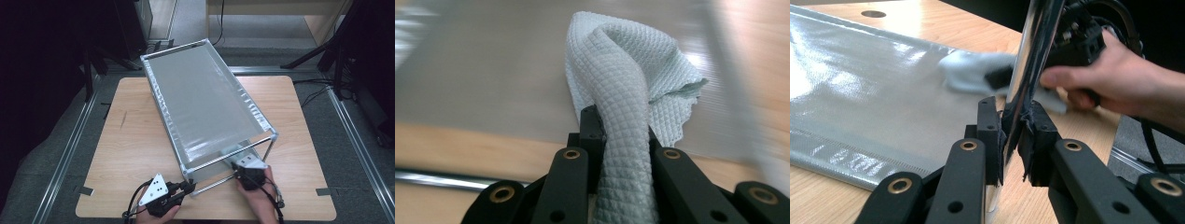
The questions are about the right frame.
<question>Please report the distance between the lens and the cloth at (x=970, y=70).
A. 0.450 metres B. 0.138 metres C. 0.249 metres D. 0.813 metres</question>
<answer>C</answer>
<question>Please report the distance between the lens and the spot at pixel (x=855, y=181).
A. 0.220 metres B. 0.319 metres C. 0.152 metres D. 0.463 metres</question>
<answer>C</answer>
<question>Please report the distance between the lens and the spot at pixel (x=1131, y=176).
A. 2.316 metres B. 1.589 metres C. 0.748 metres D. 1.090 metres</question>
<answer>D</answer>
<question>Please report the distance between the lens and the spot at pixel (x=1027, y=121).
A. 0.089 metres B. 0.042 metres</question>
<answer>A</answer>
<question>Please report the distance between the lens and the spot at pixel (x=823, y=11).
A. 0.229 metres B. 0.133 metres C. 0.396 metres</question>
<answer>C</answer>
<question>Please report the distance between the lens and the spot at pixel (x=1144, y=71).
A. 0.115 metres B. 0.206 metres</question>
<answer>B</answer>
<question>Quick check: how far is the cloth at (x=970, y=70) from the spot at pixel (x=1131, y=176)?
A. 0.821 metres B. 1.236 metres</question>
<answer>B</answer>
